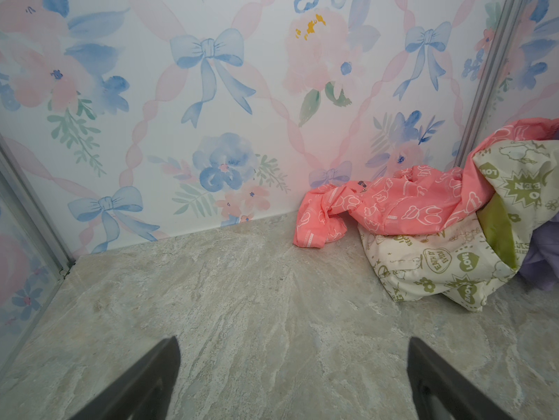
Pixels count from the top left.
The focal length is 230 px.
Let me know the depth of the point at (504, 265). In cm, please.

32.2

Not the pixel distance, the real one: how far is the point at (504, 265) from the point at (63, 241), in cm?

84.4

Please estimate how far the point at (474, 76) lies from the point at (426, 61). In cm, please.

19.9

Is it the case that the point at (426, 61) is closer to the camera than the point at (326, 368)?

no

